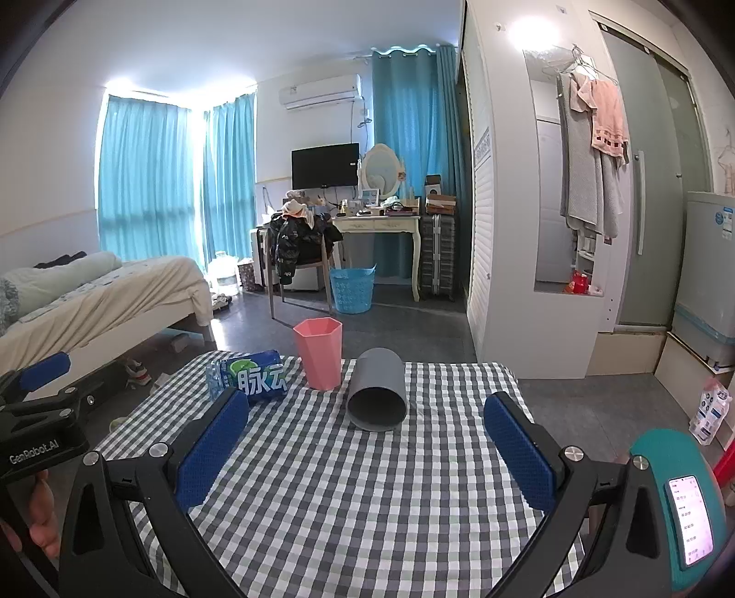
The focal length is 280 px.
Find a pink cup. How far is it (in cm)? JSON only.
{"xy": [319, 352], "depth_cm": 38.4}
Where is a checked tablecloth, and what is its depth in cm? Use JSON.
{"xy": [367, 482], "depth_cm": 25.2}
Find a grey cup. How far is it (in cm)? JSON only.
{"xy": [377, 395], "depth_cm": 38.3}
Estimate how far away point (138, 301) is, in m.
1.12
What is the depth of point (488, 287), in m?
1.17
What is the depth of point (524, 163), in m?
0.90
